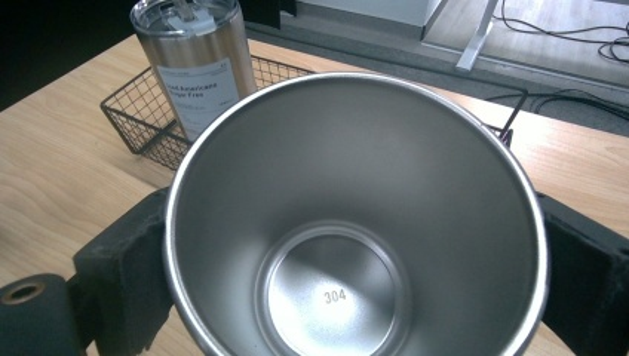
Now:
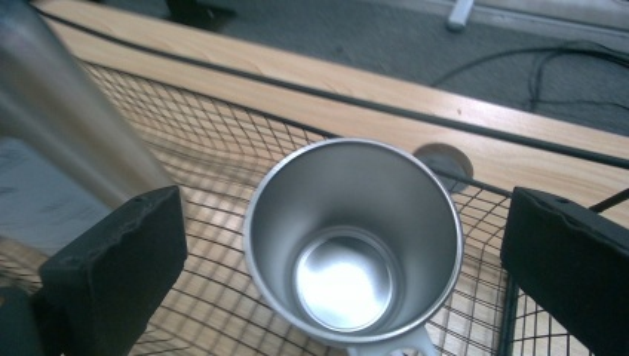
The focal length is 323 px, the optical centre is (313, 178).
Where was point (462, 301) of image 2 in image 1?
hidden
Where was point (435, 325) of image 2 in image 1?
hidden
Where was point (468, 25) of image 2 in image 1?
[473, 71]
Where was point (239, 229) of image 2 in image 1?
hidden
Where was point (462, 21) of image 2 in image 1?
[468, 67]
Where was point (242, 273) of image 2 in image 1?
hidden
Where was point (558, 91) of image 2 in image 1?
hidden
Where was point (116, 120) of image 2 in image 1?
[252, 67]
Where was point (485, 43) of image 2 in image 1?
[488, 87]
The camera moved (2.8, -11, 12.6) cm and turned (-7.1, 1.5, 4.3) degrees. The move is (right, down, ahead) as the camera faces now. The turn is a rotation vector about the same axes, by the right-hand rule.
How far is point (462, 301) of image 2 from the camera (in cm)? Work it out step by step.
In image 1: hidden, so can't triangulate
Estimated depth ~ 20.6 cm
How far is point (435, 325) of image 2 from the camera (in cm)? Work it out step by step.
In image 1: hidden, so can't triangulate
Estimated depth ~ 19.9 cm
